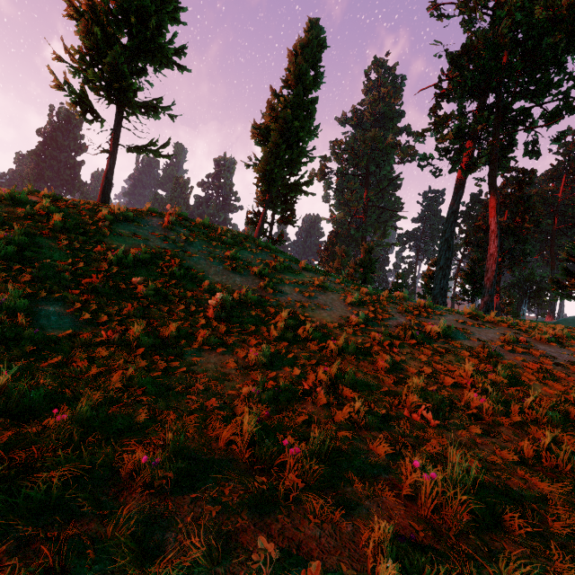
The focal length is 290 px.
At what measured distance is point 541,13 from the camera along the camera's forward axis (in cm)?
1970

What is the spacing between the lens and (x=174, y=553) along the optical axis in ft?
4.84

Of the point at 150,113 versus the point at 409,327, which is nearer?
the point at 409,327

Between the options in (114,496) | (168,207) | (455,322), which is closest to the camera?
(114,496)

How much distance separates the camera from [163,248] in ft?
32.8

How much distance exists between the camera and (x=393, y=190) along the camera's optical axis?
6606 cm

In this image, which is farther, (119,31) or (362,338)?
(119,31)

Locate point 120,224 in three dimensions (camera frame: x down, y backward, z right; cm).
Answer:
(-227, -1030, -597)

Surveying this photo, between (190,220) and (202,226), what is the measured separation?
0.75 metres

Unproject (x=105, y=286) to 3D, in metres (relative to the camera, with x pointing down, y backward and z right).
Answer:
(-0.03, -6.83, -4.32)

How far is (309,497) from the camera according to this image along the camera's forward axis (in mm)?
2154

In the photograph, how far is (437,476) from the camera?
2176mm

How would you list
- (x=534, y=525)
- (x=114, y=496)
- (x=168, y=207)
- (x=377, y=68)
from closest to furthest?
(x=114, y=496), (x=534, y=525), (x=168, y=207), (x=377, y=68)

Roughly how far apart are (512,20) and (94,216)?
96.4 feet

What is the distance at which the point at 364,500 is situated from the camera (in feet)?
7.22

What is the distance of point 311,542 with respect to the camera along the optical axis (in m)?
1.71

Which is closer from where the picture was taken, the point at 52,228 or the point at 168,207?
the point at 52,228

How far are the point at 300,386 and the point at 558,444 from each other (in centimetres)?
341

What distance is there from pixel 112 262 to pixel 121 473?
7.62 meters

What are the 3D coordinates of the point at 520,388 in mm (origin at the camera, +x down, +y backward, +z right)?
(1935, -5504, 4463)

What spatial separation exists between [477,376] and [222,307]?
599cm

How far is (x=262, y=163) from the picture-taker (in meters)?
18.3

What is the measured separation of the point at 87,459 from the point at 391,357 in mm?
5846
